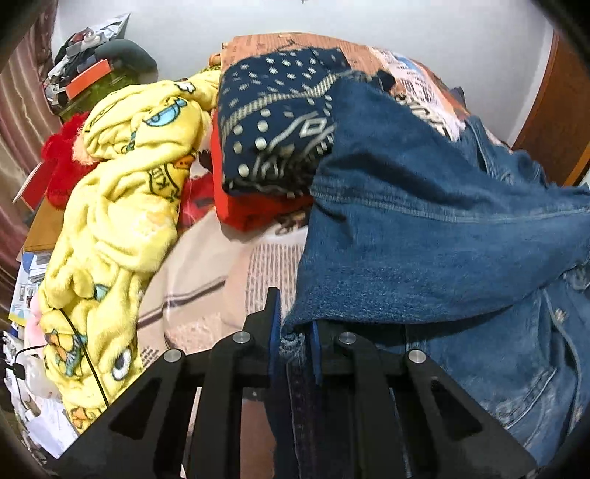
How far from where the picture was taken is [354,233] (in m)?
0.139

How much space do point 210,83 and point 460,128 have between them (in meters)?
0.468

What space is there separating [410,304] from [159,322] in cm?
22.5

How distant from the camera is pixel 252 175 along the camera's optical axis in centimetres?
16.9

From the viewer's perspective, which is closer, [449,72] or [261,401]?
[261,401]

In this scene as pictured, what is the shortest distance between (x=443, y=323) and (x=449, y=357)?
2.2 centimetres

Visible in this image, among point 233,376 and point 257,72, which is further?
point 257,72

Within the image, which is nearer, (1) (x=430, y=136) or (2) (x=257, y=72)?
(1) (x=430, y=136)

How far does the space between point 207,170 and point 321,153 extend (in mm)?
192

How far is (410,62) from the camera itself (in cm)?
45.1

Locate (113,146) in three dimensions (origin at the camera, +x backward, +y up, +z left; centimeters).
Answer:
(-26.8, 15.5, 30.9)

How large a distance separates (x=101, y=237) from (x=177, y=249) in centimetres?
9.5

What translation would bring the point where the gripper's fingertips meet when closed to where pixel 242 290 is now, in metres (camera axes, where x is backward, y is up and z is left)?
(-0.051, -0.009, 0.045)

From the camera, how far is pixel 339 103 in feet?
0.470

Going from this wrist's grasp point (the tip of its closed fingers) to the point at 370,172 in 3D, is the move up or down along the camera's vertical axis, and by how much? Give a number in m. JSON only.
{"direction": "up", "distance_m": 0.079}

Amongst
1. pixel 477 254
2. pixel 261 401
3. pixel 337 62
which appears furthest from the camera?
pixel 337 62

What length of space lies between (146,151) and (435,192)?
1.042ft

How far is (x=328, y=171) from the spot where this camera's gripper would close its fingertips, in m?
0.087

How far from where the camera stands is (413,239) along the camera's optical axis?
13.0cm

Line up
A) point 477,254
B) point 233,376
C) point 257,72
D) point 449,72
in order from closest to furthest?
point 233,376 → point 477,254 → point 257,72 → point 449,72

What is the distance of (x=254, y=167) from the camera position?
166 mm

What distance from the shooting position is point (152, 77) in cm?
101.1

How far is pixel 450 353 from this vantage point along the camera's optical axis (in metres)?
0.095

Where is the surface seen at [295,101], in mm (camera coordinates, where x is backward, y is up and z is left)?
(-188, 130, 1)

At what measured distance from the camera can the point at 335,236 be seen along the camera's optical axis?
0.144m

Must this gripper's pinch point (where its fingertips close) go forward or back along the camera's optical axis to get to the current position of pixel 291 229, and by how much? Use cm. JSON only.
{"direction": "forward", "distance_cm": 8.3}

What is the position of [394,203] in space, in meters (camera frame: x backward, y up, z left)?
(-0.143, 0.024, -0.067)
